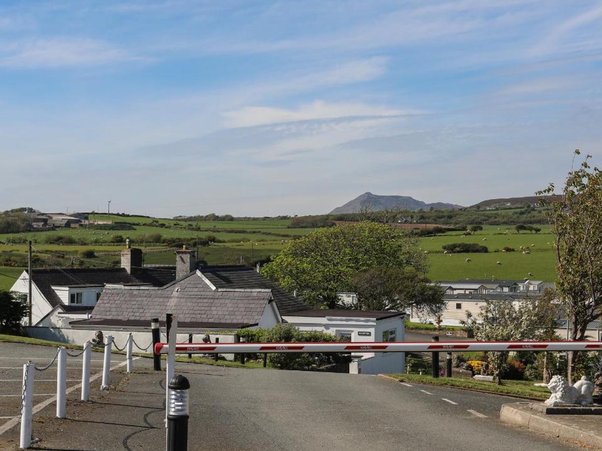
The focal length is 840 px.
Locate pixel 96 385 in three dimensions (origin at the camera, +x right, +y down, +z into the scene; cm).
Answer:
(-408, 319, 1717)

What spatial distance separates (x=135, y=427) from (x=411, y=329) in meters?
68.4

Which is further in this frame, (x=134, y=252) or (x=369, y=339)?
(x=134, y=252)

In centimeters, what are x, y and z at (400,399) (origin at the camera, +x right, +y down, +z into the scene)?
(207, 359, 1749)

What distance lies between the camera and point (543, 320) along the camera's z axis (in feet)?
109

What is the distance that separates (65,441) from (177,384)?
2.94m

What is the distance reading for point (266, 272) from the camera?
253 feet

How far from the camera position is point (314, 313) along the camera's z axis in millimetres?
49826

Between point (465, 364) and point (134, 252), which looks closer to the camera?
point (465, 364)

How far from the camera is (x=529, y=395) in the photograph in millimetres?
21824

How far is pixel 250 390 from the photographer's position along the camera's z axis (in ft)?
60.7

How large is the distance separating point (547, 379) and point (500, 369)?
11.6 feet

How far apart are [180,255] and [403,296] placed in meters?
21.2

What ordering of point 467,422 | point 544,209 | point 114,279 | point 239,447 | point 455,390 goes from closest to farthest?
point 239,447, point 467,422, point 455,390, point 544,209, point 114,279

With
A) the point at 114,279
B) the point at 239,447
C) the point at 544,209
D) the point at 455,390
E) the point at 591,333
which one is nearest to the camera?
the point at 239,447

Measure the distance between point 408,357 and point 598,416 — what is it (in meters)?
39.6

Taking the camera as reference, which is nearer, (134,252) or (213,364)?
(213,364)

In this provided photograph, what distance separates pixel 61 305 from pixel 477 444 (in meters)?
51.9

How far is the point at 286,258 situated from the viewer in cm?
7499

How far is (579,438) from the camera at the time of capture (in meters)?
11.1

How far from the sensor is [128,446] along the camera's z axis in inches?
404

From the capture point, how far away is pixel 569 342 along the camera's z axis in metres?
9.72

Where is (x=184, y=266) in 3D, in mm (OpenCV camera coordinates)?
(-8548, 2976, 62413)
